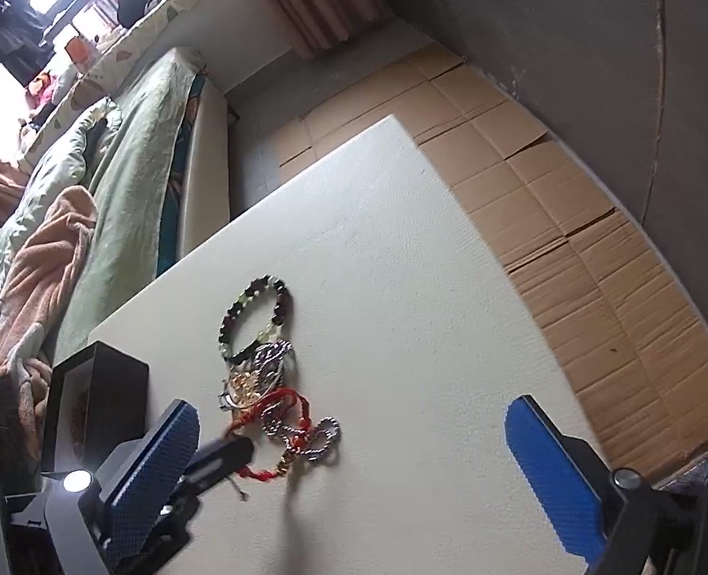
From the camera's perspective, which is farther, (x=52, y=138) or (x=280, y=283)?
(x=52, y=138)

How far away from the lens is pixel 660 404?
449 mm

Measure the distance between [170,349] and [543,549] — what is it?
0.318 meters

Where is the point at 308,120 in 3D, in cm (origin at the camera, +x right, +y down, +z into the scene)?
(-16.0, -59.3, 128.5)

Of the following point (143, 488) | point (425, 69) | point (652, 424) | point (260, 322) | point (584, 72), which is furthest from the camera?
point (425, 69)

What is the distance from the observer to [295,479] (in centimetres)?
20.6

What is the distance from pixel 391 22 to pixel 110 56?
1.289m

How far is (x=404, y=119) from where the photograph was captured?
1.038 m

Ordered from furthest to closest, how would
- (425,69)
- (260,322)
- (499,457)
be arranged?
(425,69) → (260,322) → (499,457)

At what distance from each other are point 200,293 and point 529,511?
30.4 centimetres

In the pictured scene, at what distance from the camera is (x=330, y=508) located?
0.187 metres

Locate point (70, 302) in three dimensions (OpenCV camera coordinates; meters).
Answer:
(-0.471, 0.026, 0.520)

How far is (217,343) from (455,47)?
1193 mm

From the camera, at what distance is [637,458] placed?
1.413 ft

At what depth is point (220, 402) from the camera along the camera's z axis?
26.1 cm

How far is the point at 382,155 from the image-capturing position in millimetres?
295

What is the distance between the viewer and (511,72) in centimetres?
79.4

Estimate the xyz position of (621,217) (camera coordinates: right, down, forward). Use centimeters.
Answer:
(51.7, -13.4, 61.1)

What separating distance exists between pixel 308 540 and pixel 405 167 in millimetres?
256

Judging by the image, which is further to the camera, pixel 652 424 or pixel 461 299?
pixel 652 424

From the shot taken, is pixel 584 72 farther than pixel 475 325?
Yes

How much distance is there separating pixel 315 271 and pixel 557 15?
1.993 ft

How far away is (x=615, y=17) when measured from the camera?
0.337 m
